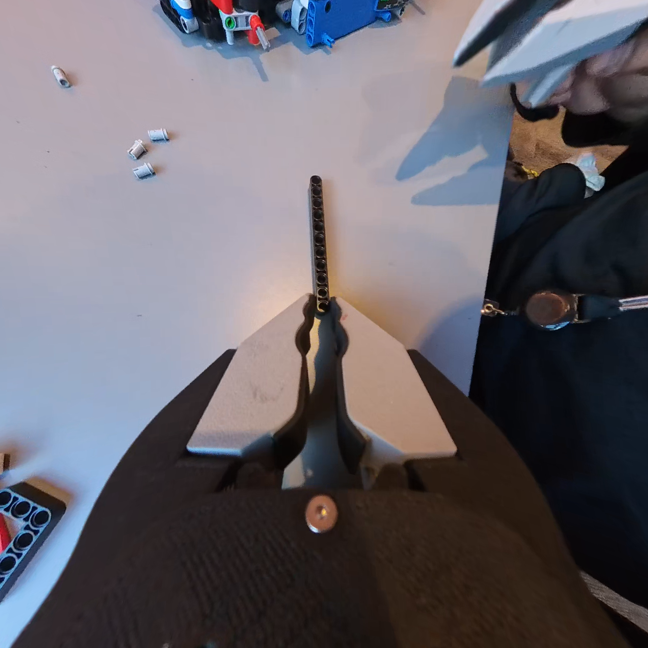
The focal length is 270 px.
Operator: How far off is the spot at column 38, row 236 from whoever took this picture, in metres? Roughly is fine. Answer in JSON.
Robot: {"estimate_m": 0.14}
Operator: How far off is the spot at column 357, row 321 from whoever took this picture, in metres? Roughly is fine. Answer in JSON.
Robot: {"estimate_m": 0.11}
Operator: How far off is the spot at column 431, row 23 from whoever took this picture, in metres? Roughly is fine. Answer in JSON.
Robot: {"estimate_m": 0.23}
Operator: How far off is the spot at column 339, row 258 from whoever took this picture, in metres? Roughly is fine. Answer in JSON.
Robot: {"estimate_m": 0.16}
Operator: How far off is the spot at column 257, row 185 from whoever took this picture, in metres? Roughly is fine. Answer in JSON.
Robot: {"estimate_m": 0.17}
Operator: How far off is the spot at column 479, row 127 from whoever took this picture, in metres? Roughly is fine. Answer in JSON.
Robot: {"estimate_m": 0.21}
